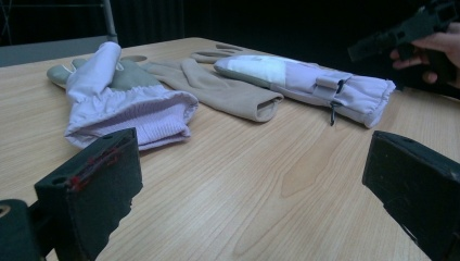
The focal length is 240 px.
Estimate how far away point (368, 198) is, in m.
0.18
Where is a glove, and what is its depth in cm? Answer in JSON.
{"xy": [355, 95], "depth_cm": 27.7}
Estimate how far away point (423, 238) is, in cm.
6.6
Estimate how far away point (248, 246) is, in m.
0.14
